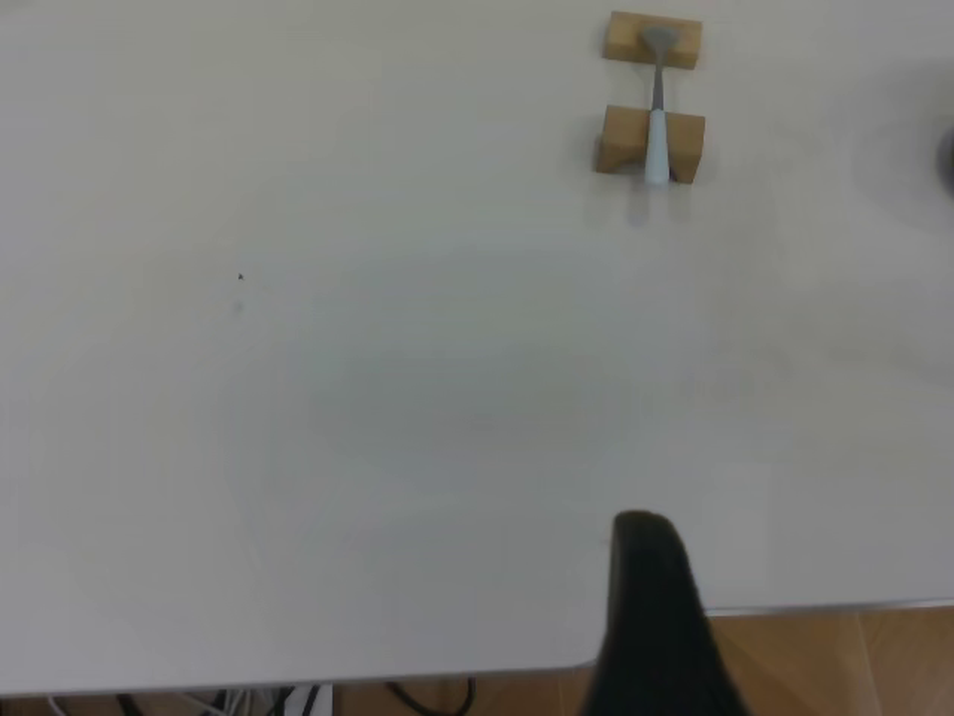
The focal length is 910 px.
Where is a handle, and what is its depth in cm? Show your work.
Location: (658, 152)
Opposite edges: (657, 109), (657, 184)
Span in pixels = 184 - 109 = 75 px
Actual span ≈ 4.7 cm
Depth = focal length × actual span / span in pixels = 910 × 4.7 / 75 = 57.0 cm
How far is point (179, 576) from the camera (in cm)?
46.6
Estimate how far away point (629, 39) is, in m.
0.594
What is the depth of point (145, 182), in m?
0.568
